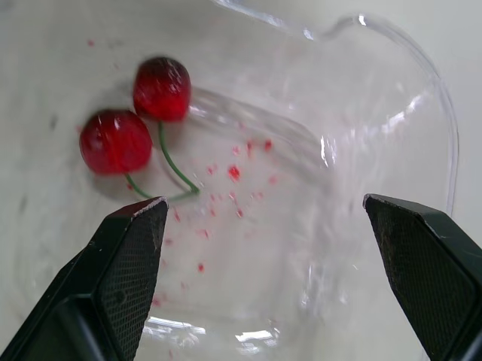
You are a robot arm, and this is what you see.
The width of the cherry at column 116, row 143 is 30mm.
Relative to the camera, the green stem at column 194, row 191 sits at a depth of 152mm.
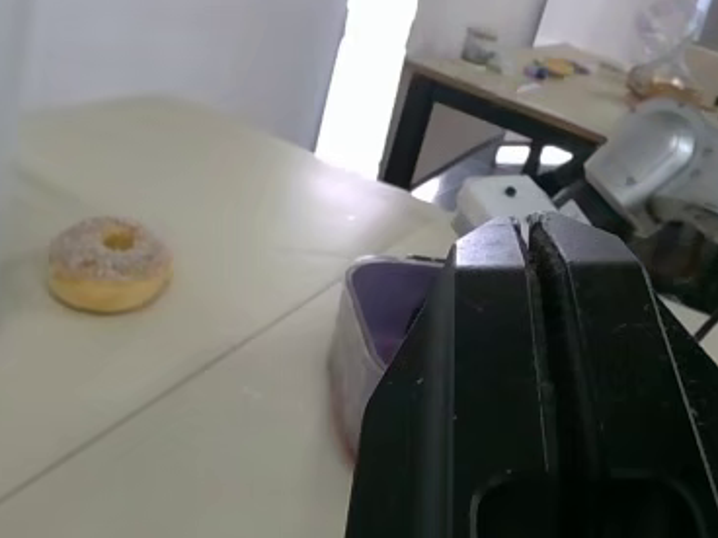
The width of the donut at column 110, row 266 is 74mm.
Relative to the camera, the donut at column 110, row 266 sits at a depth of 479mm.
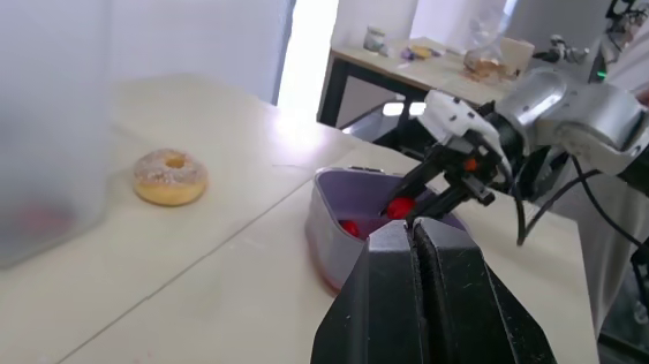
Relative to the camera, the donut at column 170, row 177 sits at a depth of 474mm.
